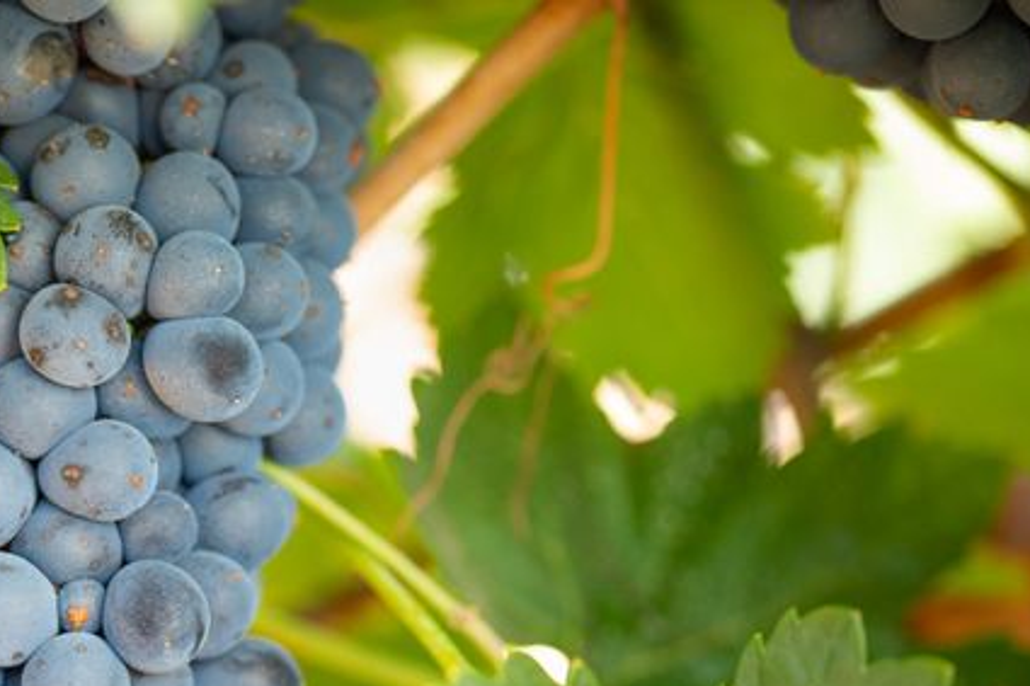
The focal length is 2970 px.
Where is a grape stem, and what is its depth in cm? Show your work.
Position in the image: (396, 566)
Endpoints: (267, 466), (502, 655)
Span in pixels = √((502 - 267)² + (655 - 466)²) = 302 px
Real span ≈ 4.0 cm
Distance = focal length · real span / span in pixels = 2970 · 4.0 / 302 = 39.3 cm
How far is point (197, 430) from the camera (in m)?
0.359
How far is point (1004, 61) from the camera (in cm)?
35.0
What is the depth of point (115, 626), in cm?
34.2
